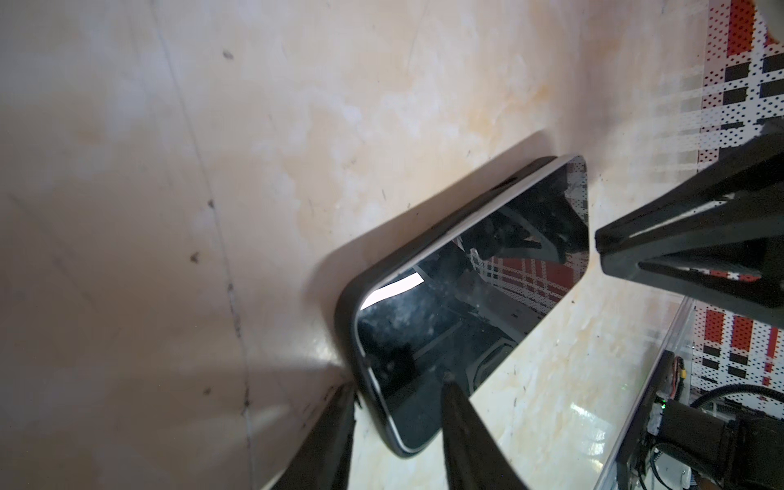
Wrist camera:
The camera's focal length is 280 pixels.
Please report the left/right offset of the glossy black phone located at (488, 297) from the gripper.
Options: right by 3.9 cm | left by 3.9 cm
right by 3.9 cm
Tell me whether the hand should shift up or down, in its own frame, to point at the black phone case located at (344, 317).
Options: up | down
up
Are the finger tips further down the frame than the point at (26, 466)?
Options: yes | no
no
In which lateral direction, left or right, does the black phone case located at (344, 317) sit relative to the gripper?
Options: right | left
left
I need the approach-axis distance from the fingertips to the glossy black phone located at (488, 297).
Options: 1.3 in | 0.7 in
1.3 in
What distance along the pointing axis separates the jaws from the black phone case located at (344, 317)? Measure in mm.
6 mm
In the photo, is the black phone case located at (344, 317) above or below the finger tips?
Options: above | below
above
